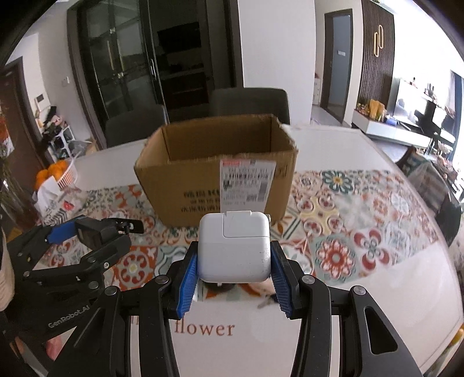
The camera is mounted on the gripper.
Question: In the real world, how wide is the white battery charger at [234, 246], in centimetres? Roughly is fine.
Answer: 4 centimetres

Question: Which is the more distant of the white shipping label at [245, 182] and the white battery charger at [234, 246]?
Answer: The white shipping label

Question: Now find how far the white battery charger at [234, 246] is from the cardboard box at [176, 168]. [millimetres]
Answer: 165 millimetres

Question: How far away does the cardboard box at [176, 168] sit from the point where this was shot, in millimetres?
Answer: 228 millimetres

